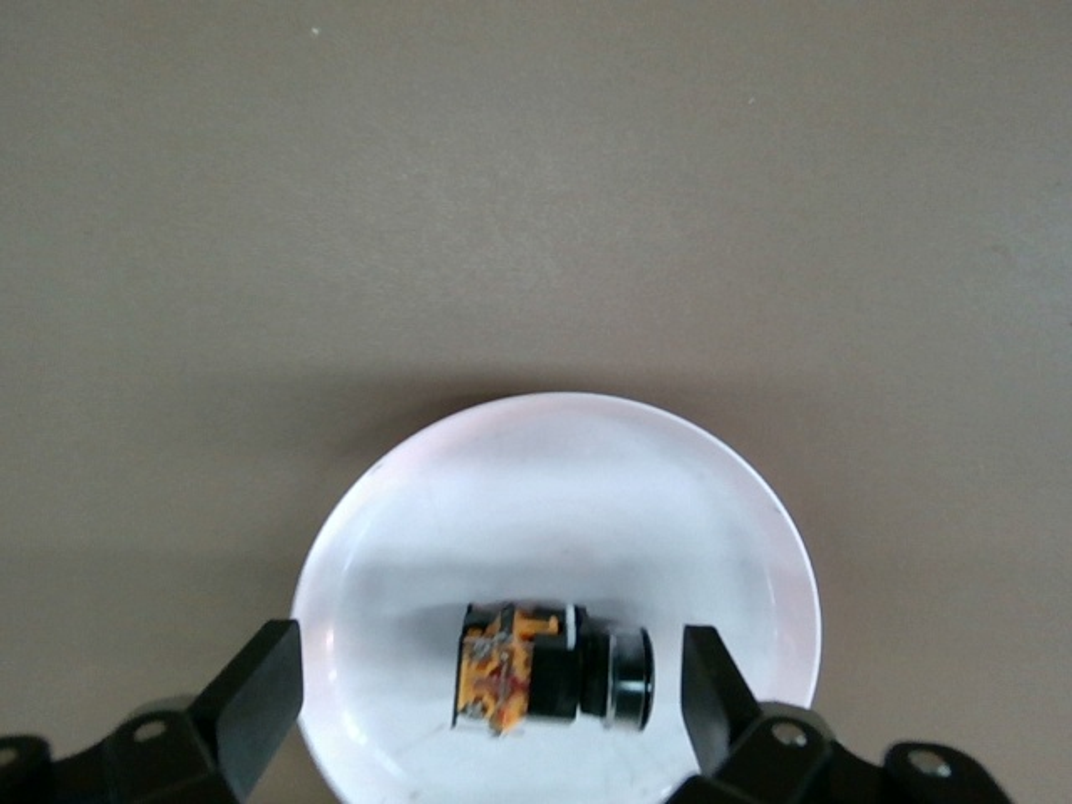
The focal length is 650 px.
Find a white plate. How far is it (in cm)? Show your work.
Location: (600, 503)
Opposite edges: (295, 598), (816, 598)
Apparent size = 816 - 295 = 521 px
Physical size ≈ 17.9 cm
Distance = focal length * physical size / apparent size = 650 * 17.9 / 521 = 22.3 cm
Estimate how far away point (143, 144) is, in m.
0.21
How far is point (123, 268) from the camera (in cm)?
21.9
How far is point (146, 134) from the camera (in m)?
0.21
